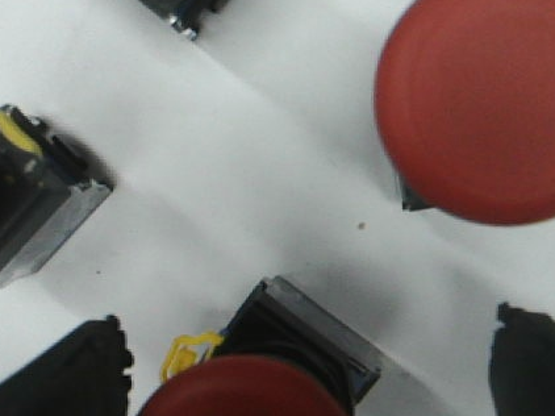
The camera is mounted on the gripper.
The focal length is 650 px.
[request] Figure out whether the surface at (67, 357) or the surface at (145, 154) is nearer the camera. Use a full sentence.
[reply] Of the surface at (67, 357) and the surface at (145, 154), the one nearer the lens is the surface at (67, 357).
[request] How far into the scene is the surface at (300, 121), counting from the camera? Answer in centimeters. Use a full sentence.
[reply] The distance between the lens and the surface at (300, 121) is 17.1 centimeters.
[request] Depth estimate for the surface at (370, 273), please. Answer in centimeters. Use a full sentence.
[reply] The depth of the surface at (370, 273) is 16.9 centimeters.
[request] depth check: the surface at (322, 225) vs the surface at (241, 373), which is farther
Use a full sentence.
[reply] Comparing the surface at (322, 225) with the surface at (241, 373), the object at greater depth is the surface at (322, 225).
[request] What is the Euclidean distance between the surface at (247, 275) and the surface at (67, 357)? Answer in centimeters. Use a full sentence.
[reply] The vector from the surface at (247, 275) to the surface at (67, 357) has a length of 8.1 centimeters.
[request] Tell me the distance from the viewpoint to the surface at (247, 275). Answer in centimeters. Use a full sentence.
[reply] The camera is separated from the surface at (247, 275) by 17.4 centimeters.
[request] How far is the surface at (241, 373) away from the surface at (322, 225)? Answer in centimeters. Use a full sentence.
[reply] A string stretched from the surface at (241, 373) to the surface at (322, 225) would measure 7.5 centimeters.
